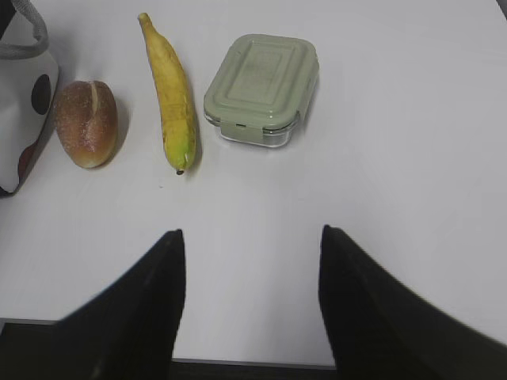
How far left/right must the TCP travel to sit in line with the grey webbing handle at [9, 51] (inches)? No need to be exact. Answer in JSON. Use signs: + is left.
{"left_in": 9}
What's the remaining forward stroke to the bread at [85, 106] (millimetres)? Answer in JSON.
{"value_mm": 318}
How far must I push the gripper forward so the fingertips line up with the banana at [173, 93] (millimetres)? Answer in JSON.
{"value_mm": 360}
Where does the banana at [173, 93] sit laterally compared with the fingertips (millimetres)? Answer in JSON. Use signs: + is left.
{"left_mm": 86}
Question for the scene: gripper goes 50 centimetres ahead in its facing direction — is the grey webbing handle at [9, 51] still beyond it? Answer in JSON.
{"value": false}
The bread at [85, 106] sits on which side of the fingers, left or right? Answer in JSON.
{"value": "left"}
